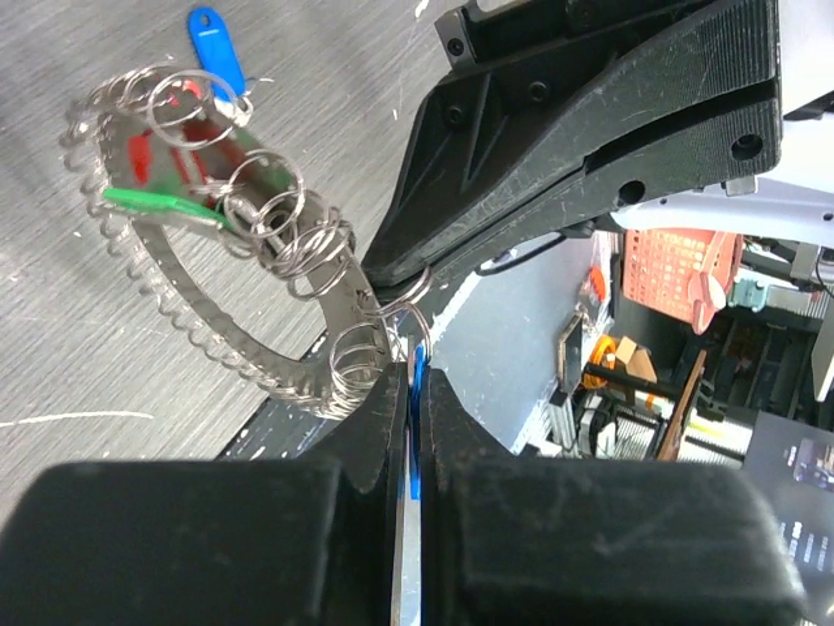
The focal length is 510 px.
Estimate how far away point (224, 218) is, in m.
0.144
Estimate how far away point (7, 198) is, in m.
0.229
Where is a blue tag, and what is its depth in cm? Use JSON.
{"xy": [206, 26], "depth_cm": 27.6}
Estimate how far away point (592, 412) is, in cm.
398.0
